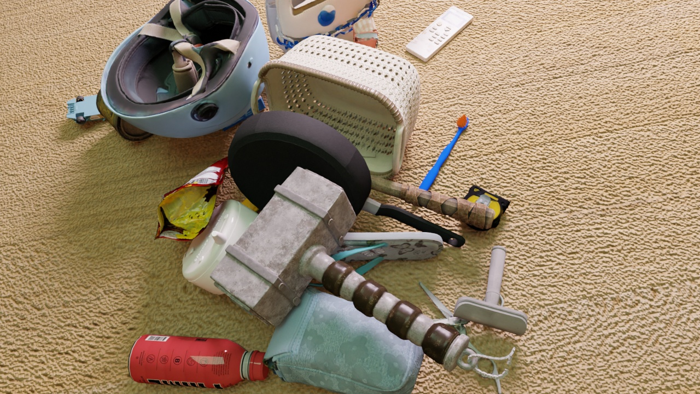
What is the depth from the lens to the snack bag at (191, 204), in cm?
74.1
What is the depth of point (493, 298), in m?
0.641
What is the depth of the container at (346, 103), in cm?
77.1
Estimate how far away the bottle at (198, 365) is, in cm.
65.7
